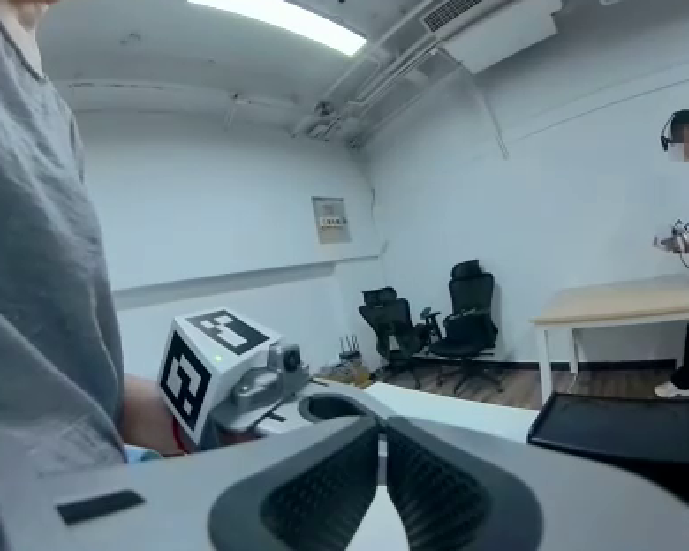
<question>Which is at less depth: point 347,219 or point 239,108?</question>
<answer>Point 239,108, by the look of it.</answer>
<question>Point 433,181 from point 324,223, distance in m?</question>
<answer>Approximately 1.28 m.</answer>
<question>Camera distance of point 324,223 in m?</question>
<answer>The depth is 2.99 m.</answer>
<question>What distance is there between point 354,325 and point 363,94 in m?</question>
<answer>Straight line: 2.52 m.</answer>
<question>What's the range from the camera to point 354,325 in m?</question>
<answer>Around 3.07 m.</answer>
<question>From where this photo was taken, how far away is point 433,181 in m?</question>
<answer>Depth: 2.66 m.</answer>
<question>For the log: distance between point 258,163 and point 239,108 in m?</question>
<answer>0.58 m</answer>
